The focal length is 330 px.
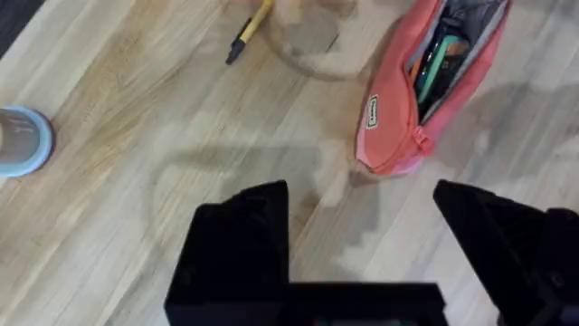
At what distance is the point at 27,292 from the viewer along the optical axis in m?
0.369

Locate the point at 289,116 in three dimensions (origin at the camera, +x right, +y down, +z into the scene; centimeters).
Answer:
(0.4, -6.2, 40.6)

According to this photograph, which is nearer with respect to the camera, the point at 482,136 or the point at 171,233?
the point at 171,233

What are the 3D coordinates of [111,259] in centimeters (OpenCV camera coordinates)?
(-20.1, 10.7, 37.9)

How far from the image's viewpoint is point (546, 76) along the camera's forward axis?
0.436 metres

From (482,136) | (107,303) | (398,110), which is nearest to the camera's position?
(398,110)

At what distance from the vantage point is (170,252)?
384mm

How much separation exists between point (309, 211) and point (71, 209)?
0.276m

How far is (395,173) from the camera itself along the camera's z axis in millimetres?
378

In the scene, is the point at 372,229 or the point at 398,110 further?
the point at 372,229

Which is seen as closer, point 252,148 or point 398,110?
point 398,110

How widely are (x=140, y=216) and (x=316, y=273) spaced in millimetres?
218

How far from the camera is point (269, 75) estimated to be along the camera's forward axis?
0.407m

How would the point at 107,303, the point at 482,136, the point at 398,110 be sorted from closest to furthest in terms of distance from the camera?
1. the point at 398,110
2. the point at 107,303
3. the point at 482,136

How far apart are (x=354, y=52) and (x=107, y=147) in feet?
1.056

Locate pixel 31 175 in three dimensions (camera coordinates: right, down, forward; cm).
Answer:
(-29.3, 1.0, 37.7)

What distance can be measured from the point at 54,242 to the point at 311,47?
380mm

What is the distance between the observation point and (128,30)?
0.398 metres

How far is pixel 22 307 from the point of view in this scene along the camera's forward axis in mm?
368

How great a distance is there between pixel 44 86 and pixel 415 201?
0.466 m

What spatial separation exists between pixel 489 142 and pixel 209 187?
360 mm

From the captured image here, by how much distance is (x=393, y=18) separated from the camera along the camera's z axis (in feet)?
1.392

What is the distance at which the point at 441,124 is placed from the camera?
0.330m
